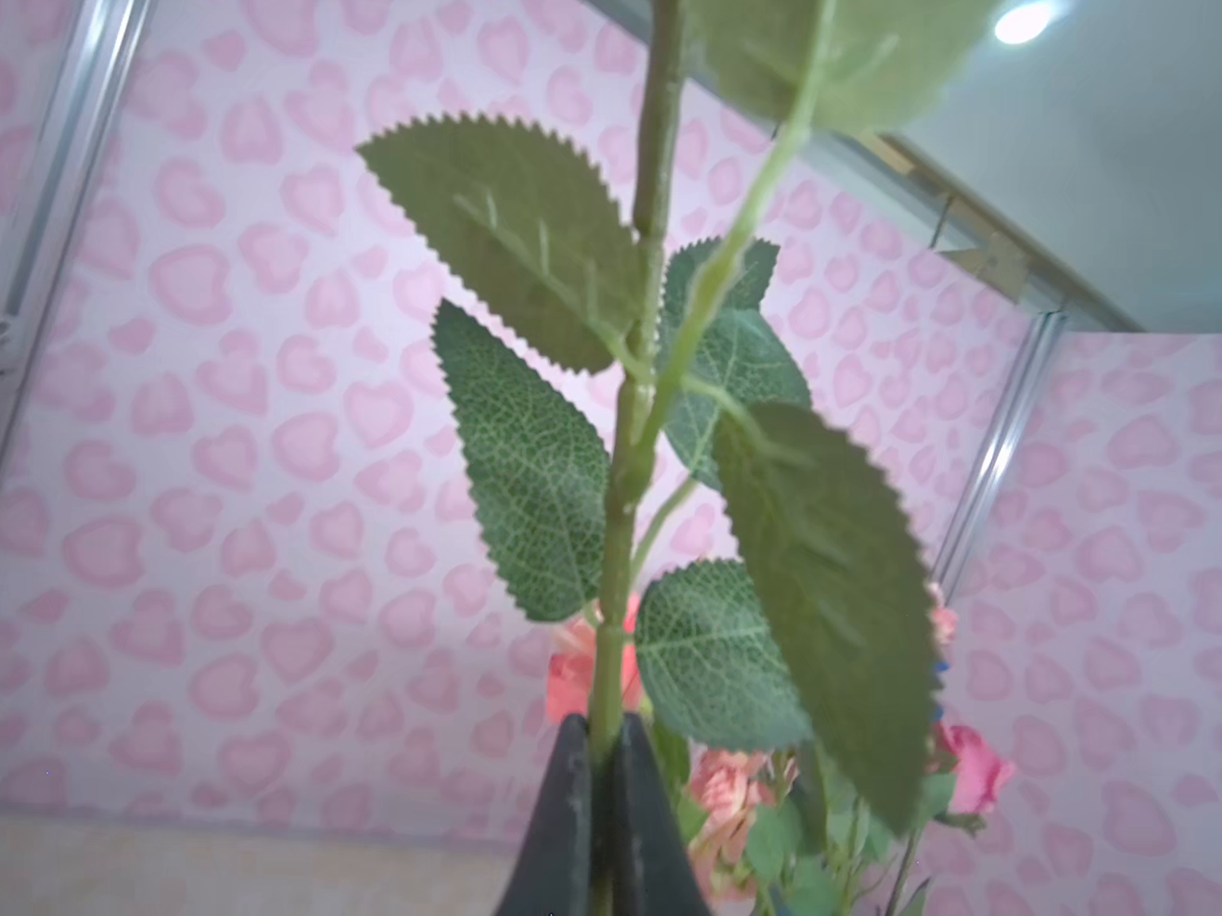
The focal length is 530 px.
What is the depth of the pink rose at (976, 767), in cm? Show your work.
True size ≈ 3.7 cm
Opposite edges: (955, 770), (1012, 763)
Size in the image = sqrt((1012 - 955)^2 + (770 - 763)^2) = 57 px
Depth = focal length * true size / size in the image = 530 * 3.7 / 57 = 34.4 cm
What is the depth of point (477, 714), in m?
0.685
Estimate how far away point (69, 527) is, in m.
0.519
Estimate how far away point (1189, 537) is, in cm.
66.5
